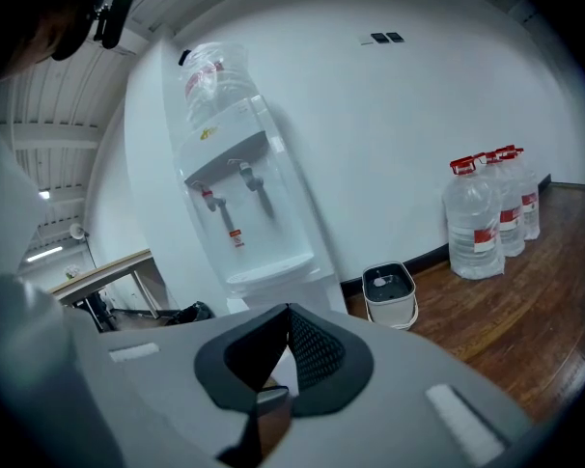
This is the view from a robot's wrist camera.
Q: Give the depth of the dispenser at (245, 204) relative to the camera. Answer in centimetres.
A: 32.5 cm.
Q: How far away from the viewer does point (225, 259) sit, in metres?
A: 0.354 m.
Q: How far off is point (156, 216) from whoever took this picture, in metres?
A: 0.592 m.
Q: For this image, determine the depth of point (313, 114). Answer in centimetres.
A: 54.8 cm.
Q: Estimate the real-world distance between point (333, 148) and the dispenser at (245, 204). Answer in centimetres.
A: 48.8 cm.
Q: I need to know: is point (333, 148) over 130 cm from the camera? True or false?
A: False.
